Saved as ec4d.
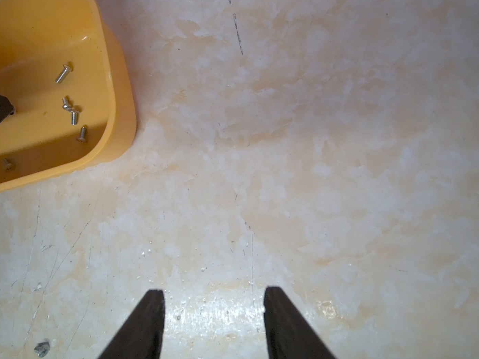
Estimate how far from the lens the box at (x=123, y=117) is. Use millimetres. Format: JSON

{"value_mm": 198}

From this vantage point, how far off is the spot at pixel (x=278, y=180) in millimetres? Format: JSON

{"value_mm": 247}

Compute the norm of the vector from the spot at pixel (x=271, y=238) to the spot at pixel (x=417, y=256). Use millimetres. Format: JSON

{"value_mm": 137}

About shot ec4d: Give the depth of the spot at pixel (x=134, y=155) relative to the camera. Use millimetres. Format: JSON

{"value_mm": 249}

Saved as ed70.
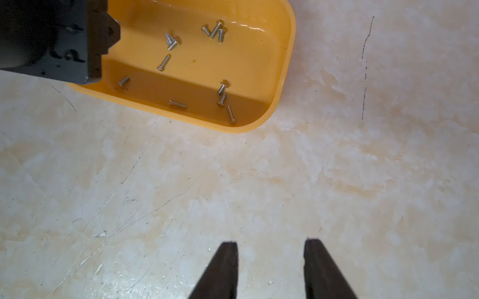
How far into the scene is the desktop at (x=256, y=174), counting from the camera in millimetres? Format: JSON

{"value_mm": 298}

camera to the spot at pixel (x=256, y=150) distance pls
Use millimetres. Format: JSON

{"value_mm": 301}

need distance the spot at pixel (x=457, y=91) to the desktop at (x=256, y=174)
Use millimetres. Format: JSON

{"value_mm": 295}

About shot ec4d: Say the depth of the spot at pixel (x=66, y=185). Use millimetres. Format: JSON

{"value_mm": 250}

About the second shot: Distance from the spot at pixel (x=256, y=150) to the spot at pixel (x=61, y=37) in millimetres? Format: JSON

{"value_mm": 208}

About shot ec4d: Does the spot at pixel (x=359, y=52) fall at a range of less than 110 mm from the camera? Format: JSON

{"value": false}

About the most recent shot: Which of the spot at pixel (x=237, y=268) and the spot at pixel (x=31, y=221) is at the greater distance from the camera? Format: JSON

{"value": "spot at pixel (x=31, y=221)"}

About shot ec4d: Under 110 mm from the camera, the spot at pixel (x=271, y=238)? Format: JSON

{"value": false}

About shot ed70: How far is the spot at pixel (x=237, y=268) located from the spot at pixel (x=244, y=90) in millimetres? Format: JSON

{"value_mm": 233}

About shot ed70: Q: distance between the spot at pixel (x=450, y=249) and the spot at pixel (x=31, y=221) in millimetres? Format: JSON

{"value_mm": 505}

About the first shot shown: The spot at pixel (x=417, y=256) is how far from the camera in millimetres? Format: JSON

{"value_mm": 246}

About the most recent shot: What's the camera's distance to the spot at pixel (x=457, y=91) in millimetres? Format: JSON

{"value_mm": 283}

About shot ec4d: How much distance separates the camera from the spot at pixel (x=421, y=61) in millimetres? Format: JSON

{"value_mm": 247}

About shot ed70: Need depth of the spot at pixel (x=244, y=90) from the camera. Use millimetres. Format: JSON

{"value_mm": 305}

